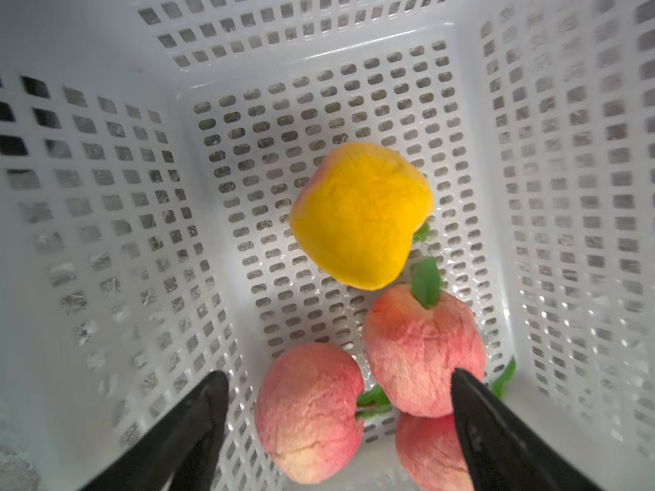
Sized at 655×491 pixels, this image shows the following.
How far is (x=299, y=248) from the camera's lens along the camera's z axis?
191mm

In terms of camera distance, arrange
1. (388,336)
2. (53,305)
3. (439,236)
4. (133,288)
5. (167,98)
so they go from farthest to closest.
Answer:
(439,236)
(167,98)
(388,336)
(133,288)
(53,305)

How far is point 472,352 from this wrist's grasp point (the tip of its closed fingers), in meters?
0.085

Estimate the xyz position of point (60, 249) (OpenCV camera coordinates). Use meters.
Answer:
(-0.091, 0.001, 0.100)

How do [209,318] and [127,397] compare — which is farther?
[209,318]

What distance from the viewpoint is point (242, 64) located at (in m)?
0.170

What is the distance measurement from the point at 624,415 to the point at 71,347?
0.270 m

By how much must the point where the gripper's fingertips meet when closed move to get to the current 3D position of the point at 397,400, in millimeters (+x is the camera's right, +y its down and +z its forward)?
(34, 34, 56)

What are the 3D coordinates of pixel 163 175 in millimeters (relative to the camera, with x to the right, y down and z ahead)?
(-90, -37, 155)

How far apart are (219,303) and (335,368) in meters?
0.083

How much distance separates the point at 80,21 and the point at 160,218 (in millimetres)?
80

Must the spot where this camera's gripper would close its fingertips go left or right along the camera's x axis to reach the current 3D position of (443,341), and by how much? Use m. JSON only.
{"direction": "right", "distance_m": 0.055}

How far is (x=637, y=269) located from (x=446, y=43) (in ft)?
0.545

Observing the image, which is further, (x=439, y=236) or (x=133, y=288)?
(x=439, y=236)

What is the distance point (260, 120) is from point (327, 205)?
0.288 ft

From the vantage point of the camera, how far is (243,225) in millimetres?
183

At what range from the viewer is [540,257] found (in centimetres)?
17.5

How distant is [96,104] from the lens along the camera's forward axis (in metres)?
0.120

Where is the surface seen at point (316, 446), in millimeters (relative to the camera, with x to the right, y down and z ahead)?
(-5, 93, 142)

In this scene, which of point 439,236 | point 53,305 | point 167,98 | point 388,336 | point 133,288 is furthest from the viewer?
point 439,236

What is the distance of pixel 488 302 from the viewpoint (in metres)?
0.208

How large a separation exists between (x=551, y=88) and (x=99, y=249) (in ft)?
0.749

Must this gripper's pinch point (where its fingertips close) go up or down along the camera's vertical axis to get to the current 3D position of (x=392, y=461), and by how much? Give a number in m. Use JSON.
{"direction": "down", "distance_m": 0.107}

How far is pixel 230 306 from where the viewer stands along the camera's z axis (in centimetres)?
19.1

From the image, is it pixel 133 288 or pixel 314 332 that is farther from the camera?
pixel 314 332

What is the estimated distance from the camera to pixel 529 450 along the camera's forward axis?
0.061m

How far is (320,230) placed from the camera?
0.433 ft
